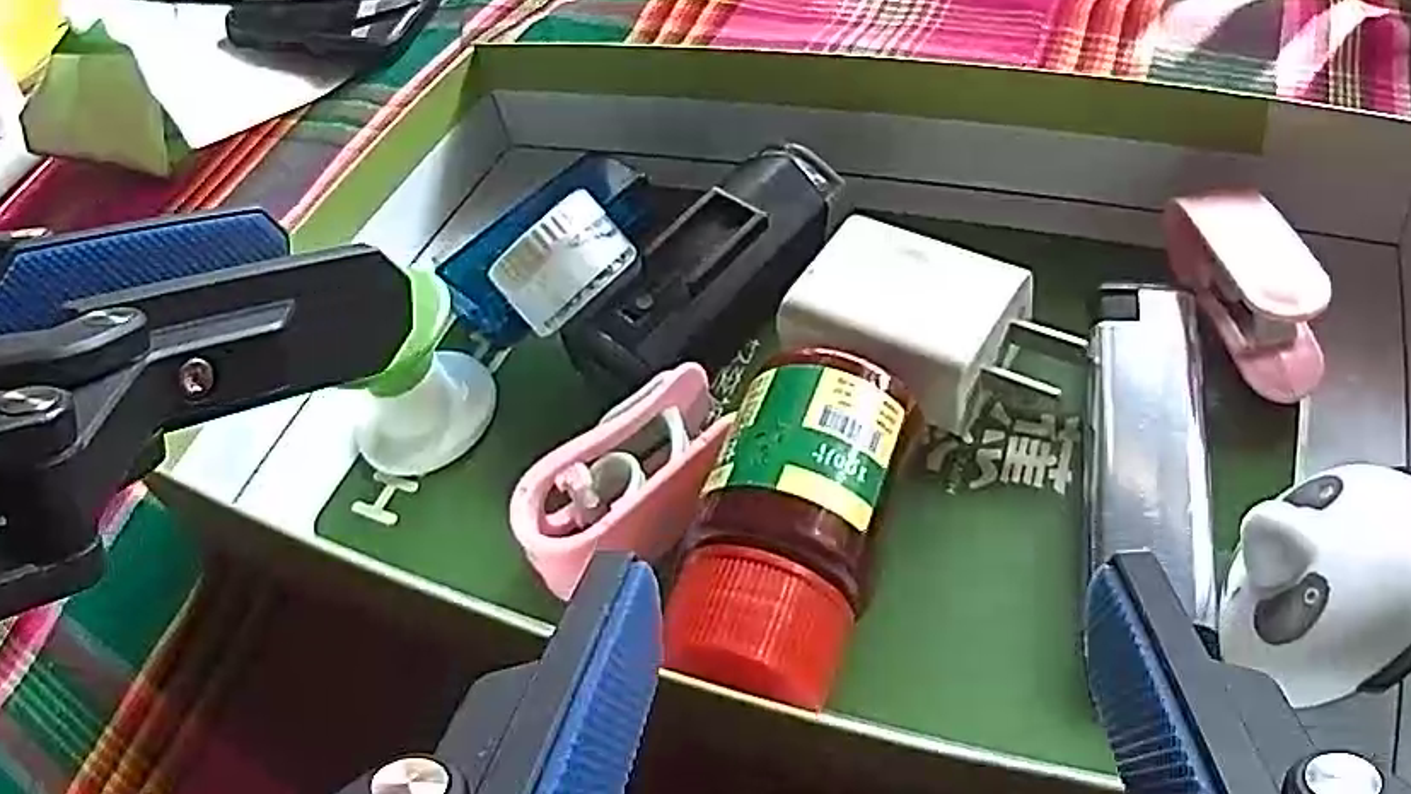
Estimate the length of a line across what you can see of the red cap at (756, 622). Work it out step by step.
Actual size ≈ 2.0 cm
Opposite edges: (737, 689), (776, 558)
Size in the image = √((776 - 737)² + (689 - 558)²) = 137 px
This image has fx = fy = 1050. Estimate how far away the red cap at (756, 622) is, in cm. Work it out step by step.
Distance from the camera = focal length · actual size / size in the image = 1050 · 2.0 / 137 = 15.3 cm
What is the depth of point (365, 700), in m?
0.173
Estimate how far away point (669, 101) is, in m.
0.260
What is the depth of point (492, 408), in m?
0.218
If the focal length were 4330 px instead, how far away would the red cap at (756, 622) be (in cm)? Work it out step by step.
Distance from the camera = focal length · actual size / size in the image = 4330 · 2.0 / 137 = 63.2 cm
